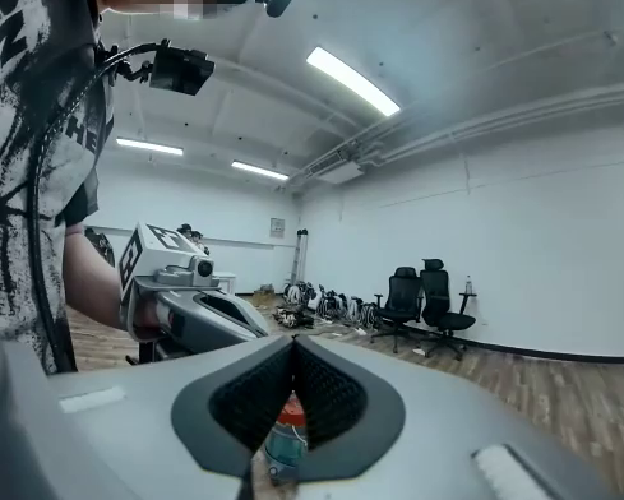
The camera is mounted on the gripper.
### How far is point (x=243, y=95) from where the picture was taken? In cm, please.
223.2

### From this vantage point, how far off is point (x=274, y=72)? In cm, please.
193.4

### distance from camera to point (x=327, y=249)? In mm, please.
4777

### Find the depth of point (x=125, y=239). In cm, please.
331.5

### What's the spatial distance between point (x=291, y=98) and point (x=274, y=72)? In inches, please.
19.1

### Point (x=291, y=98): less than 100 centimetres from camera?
no

